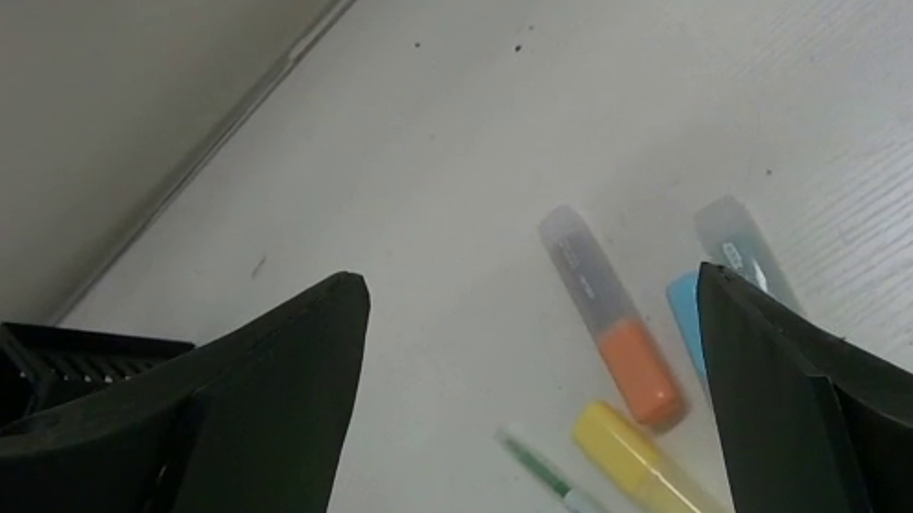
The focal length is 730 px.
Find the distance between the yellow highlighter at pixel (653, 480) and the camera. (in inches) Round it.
roughly 12 in
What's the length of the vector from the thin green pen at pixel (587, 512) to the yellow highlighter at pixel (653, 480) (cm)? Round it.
roughly 5 cm
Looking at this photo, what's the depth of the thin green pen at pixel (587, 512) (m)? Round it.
roughly 0.33 m
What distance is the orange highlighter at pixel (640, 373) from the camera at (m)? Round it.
roughly 0.32 m
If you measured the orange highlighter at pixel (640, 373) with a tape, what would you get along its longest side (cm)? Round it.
roughly 12 cm
